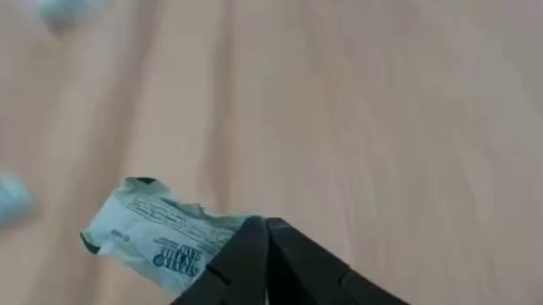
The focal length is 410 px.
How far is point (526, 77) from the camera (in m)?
0.204
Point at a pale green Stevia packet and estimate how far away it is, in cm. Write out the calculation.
Position in the image: (154, 231)
Edge pixels: (139, 274), (176, 201)
Apparent size = sqrt((176 - 139)^2 + (274 - 201)^2) = 82 px
True size: about 2.2 cm
Distance = focal length * true size / apparent size = 410 * 2.2 / 82 = 11.0 cm
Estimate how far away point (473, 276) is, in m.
0.142
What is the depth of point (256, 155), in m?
0.187
